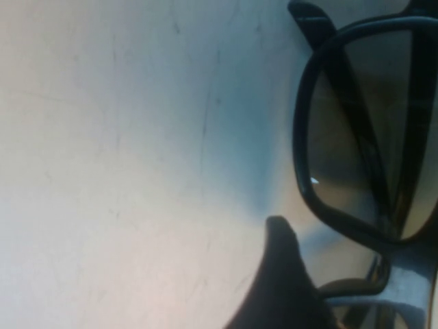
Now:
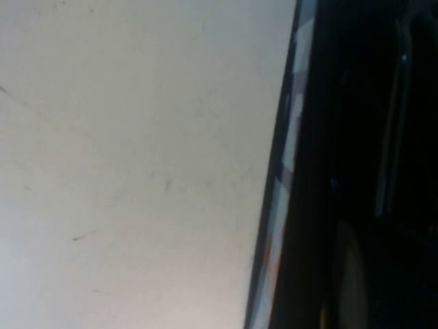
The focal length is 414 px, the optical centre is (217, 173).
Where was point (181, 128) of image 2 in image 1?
out of view
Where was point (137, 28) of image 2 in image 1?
out of view
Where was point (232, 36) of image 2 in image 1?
out of view
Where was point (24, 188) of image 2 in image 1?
out of view
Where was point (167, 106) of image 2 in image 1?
out of view
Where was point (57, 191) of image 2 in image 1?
out of view
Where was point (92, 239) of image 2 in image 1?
out of view
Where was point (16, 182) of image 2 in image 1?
out of view
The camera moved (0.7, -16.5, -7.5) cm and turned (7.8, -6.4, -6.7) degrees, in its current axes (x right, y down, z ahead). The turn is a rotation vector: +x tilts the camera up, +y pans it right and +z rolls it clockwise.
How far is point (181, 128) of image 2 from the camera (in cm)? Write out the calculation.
Match in image 1: out of view, so can't triangulate
Depth by eye ≈ 16.5 cm
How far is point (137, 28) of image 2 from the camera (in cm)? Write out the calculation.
Match in image 1: out of view, so can't triangulate
Depth by eye ≈ 15.9 cm
